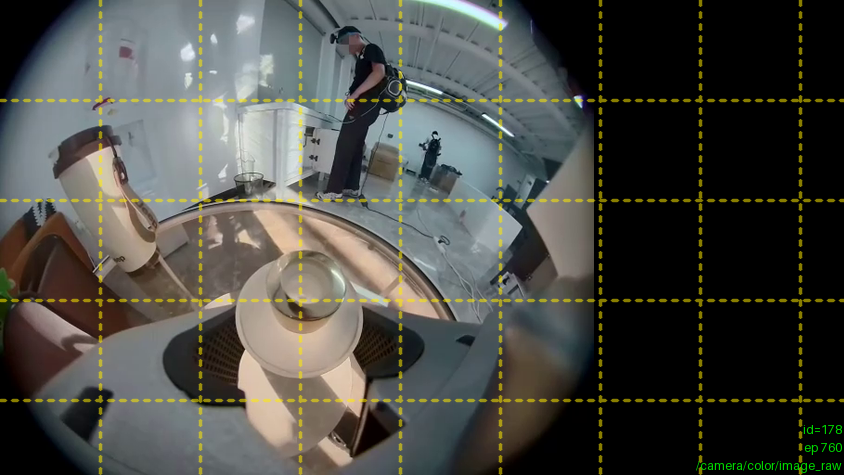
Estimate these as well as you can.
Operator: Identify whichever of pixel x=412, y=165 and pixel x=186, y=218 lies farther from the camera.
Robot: pixel x=412, y=165
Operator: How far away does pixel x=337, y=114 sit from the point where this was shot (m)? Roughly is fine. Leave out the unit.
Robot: 2.3
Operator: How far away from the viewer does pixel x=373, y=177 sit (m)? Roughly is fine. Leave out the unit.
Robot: 2.3
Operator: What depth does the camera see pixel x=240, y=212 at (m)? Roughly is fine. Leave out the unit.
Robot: 0.3
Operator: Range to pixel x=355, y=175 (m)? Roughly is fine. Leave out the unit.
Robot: 1.3
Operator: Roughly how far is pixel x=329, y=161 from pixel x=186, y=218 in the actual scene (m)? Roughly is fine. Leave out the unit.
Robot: 1.4
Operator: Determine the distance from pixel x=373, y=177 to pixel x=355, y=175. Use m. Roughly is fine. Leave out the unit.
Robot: 1.4
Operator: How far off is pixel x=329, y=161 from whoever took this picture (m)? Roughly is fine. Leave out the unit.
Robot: 1.3
